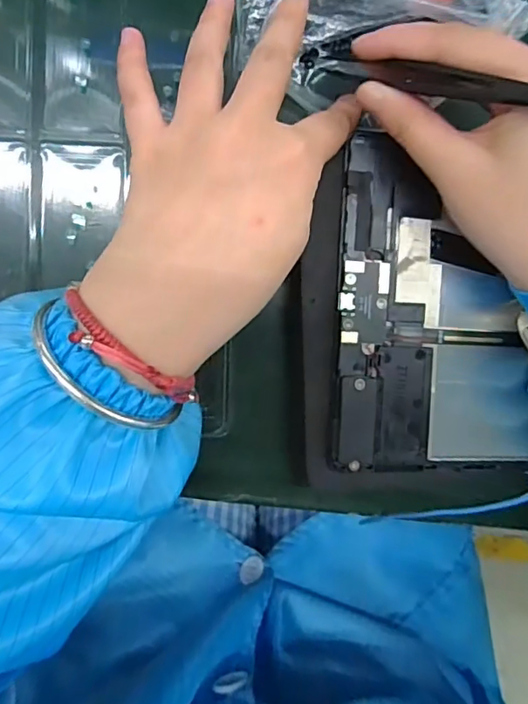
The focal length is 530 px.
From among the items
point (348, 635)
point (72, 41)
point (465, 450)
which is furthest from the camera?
point (348, 635)

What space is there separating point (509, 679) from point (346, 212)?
3.908ft

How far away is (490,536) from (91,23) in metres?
1.15

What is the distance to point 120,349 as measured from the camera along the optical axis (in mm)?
165

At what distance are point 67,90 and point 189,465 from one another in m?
0.17

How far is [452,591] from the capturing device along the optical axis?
452mm

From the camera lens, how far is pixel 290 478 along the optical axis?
266 millimetres

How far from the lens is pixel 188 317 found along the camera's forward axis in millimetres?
171

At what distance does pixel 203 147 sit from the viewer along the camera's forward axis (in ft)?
0.59

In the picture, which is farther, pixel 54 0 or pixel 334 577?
pixel 334 577

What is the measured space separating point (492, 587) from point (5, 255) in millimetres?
1190

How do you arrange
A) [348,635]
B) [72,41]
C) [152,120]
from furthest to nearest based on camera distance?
[348,635]
[72,41]
[152,120]

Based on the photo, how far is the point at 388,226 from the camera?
0.743 ft

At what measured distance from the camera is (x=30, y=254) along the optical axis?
22.6 centimetres

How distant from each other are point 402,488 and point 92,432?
0.505ft

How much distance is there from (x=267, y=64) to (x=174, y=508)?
13.22 inches

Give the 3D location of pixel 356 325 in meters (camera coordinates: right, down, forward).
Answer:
(0.040, -0.013, 0.229)

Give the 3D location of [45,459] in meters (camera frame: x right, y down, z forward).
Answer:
(-0.066, 0.031, 0.166)

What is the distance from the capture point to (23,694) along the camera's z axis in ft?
1.23

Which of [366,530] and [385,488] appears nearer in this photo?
[385,488]

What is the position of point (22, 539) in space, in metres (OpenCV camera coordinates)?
(-0.081, 0.061, 0.188)

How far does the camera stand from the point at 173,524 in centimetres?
42.2

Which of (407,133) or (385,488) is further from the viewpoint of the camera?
(385,488)
